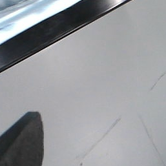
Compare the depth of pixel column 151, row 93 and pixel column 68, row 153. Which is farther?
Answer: pixel column 151, row 93
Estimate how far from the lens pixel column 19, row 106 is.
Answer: roughly 1.32 meters
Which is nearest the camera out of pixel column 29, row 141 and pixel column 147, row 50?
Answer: pixel column 29, row 141
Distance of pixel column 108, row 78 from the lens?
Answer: roughly 1.64 meters
